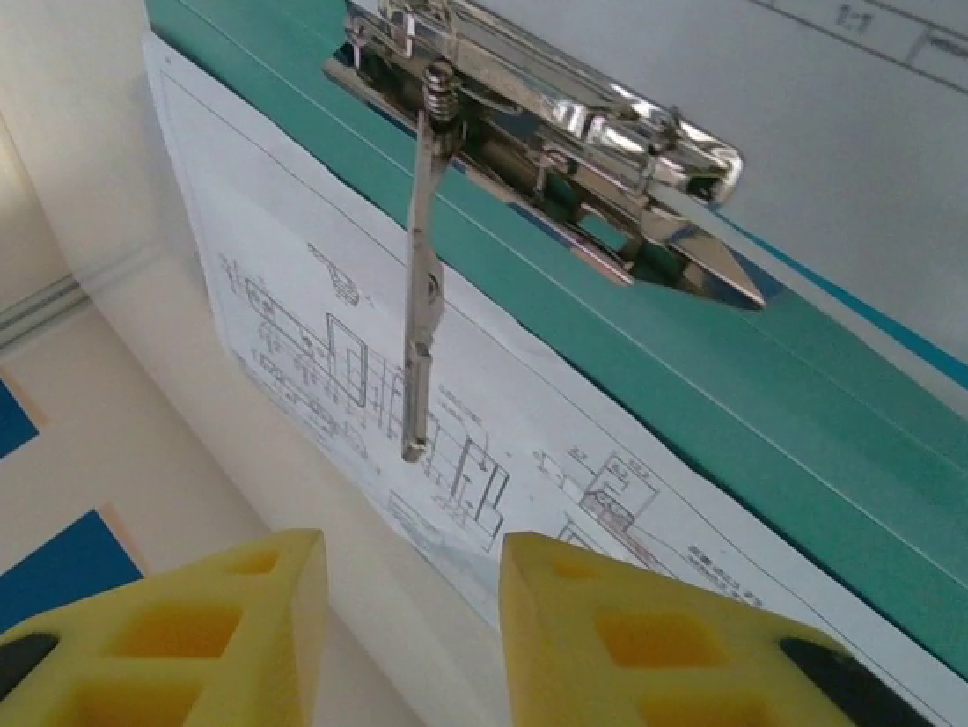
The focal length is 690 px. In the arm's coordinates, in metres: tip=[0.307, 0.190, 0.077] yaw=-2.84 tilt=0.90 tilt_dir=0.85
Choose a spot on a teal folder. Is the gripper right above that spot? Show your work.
Teal folder: at (761, 403)
Going straight down, the gripper lands at: (680, 318)
Error right in the image ≈ 0.019 m
Error up in the image ≈ -0.007 m
Image right, in the arm's axes = (cos(yaw), sin(yaw)) = (cos(-2.84), sin(-2.84)) = (-0.955, -0.297)
Image up, in the arm's axes = (-sin(yaw), cos(yaw)) = (0.297, -0.955)
Move = error right × image right + error up × image up = 0.019 × (-0.955, -0.297) + (-0.007) × (0.297, -0.955) = (-0.020, 0.001) m
Target = tip + move = (0.307, 0.190) + (-0.020, 0.001) = (0.287, 0.191) m
Length of the move = √((-0.020)² + 0.001²) = 0.02002 m
Lined up (within 0.02 m)? 0.02002 ≥ 0.02, so no
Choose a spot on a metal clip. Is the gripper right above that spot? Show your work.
Metal clip: at (550, 111)
Going straight down, the gripper lands at: (680, 318)
Error right in the image ≈ -0.033 m
Error up in the image ≈ 0.026 m
Image right, in the arm's axes = (cos(yaw), sin(yaw)) = (cos(-2.84), sin(-2.84)) = (-0.955, -0.297)
Image up, in the arm's axes = (-sin(yaw), cos(yaw)) = (0.297, -0.955)
Move = error right × image right + error up × image up = -0.033 × (-0.955, -0.297) + 0.026 × (0.297, -0.955) = (0.039, -0.015) m
Target = tip + move = (0.307, 0.190) + (0.039, -0.015) = (0.346, 0.175) m
Length of the move = √(0.039² + (-0.015)²) = 0.042 m
Lined up (within 0.02 m)? 0.042 ≥ 0.02, so no
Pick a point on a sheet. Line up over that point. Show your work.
Sheet: at (305, 317)
Going straight down, the gripper lands at: (680, 318)
Error right in the image ≈ -0.126 m
Error up in the image ≈ -0.114 m
Image right, in the arm's axes = (cos(yaw), sin(yaw)) = (cos(-2.84), sin(-2.84)) = (-0.955, -0.297)
Image up, in the arm's axes = (-sin(yaw), cos(yaw)) = (0.297, -0.955)
Move = error right × image right + error up × image up = -0.126 × (-0.955, -0.297) + (-0.114) × (0.297, -0.955) = (0.086, 0.146) m
Target = tip + move = (0.307, 0.190) + (0.086, 0.146) = (0.393, 0.336) m
Length of the move = √(0.086² + 0.146²) = 0.169 m
Already lined up (within 0.02 m)? 0.169 ≥ 0.02, so no
